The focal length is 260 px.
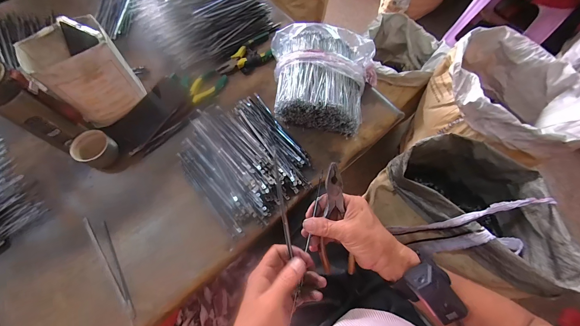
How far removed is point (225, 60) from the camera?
0.57 metres

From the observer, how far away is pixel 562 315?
129.4 cm

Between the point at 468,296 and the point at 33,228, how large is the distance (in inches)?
26.72

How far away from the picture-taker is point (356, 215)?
0.33 metres

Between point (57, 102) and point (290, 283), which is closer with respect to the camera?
point (290, 283)

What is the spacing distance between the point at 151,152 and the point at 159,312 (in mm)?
285

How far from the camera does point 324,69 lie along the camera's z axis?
48.8 cm

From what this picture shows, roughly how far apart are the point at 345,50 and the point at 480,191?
1.927 ft

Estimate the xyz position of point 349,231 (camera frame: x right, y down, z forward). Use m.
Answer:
(0.073, 0.085, 0.319)

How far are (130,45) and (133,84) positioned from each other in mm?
199

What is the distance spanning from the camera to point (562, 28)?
1.16 metres

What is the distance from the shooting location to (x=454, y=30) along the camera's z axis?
140.5 cm

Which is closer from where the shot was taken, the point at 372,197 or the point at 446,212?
the point at 446,212

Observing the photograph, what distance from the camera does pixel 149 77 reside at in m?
0.59

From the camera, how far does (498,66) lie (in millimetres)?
814

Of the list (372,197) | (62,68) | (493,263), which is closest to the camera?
(62,68)

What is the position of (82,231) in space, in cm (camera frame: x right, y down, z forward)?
(-35.9, 11.9, 44.4)

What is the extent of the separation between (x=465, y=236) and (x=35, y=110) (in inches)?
31.12

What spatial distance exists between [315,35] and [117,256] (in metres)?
0.54

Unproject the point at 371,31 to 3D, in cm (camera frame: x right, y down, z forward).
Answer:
(28.6, -46.3, 90.6)

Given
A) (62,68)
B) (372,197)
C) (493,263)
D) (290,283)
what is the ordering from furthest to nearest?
(372,197), (493,263), (62,68), (290,283)

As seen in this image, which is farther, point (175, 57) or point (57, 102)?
point (175, 57)

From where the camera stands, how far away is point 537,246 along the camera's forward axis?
1.998 feet
